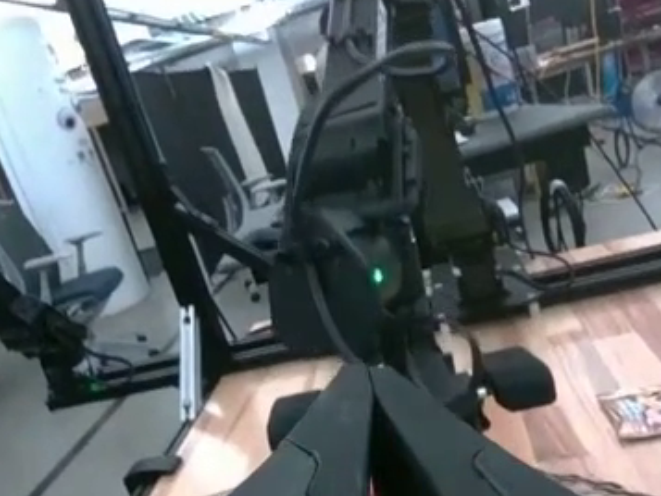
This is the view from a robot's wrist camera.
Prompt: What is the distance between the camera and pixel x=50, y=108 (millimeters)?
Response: 3778 millimeters

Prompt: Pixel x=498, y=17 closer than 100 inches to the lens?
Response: yes

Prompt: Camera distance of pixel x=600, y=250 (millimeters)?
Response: 832 millimeters

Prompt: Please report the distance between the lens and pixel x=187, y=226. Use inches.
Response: 29.9 inches

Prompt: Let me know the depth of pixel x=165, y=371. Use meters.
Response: 0.829 meters

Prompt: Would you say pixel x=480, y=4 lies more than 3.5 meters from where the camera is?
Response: no

